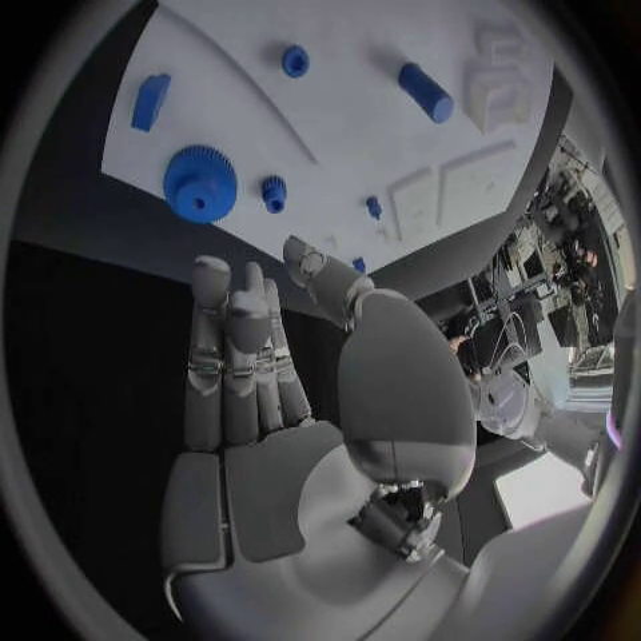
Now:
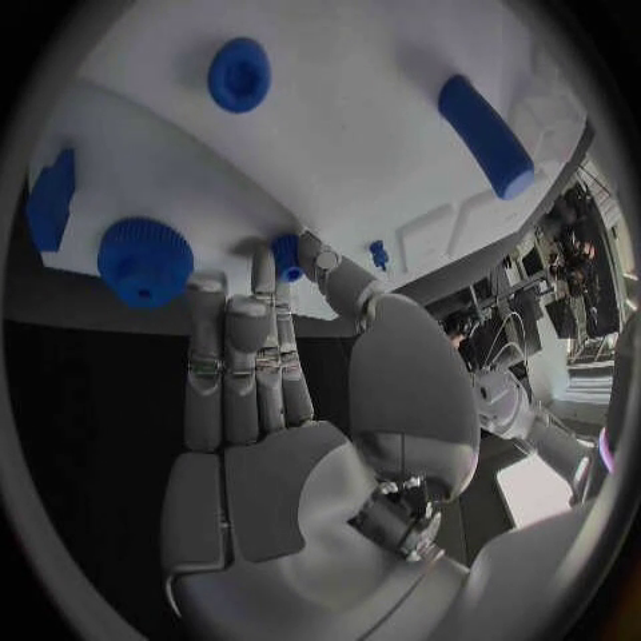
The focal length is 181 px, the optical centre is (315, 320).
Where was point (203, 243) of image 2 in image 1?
[243, 179]
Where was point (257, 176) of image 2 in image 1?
[290, 130]
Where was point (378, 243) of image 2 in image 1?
[373, 199]
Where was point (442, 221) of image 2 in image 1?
[424, 181]
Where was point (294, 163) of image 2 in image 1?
[313, 124]
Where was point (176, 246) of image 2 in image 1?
[228, 174]
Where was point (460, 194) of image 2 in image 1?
[435, 158]
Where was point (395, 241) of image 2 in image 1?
[387, 198]
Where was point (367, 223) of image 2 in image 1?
[363, 178]
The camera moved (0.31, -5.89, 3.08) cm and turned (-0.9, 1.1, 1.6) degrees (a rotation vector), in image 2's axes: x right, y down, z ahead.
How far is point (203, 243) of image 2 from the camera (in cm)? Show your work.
Same point in image 1: (243, 179)
Lens distortion: too large to triangulate
Depth ≈ 9.6 cm
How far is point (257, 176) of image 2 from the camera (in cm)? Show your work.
Same point in image 1: (290, 130)
Lens distortion: too large to triangulate
Depth ≈ 7.0 cm
